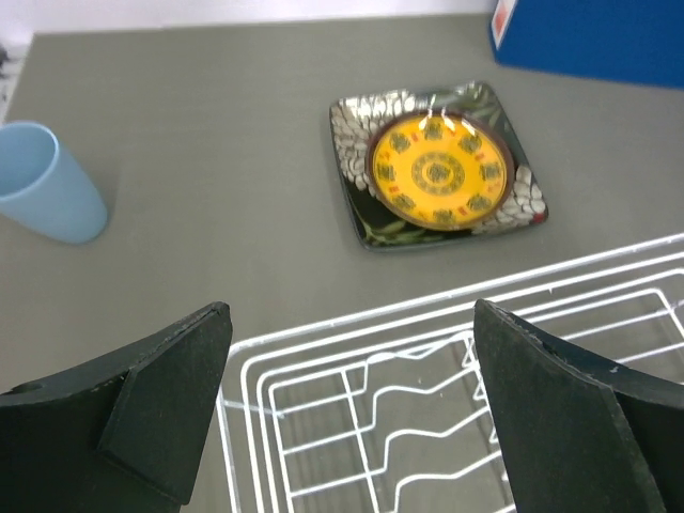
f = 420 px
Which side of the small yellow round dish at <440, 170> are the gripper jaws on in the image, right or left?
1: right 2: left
2
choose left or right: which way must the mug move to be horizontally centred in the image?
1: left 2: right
2
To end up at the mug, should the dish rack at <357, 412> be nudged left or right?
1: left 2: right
1
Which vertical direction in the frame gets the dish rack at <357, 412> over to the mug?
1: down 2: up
2
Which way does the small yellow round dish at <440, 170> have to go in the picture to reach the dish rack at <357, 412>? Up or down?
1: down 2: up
1
